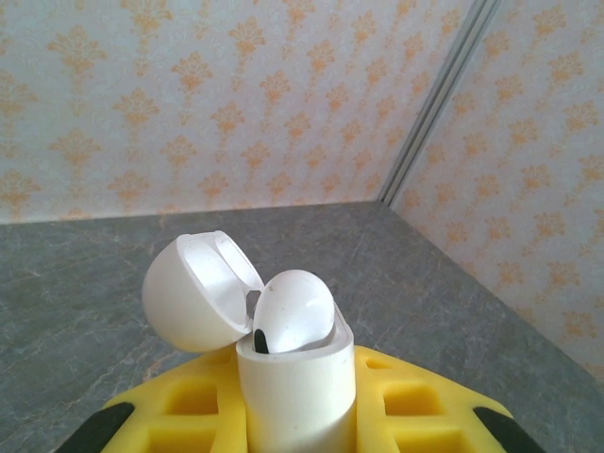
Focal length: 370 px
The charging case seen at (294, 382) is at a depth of 0.057 m.
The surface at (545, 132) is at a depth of 0.689 m.
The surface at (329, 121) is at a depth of 0.724 m.
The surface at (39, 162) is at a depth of 0.481 m.
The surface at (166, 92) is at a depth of 0.521 m.
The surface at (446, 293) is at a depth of 0.679 m.
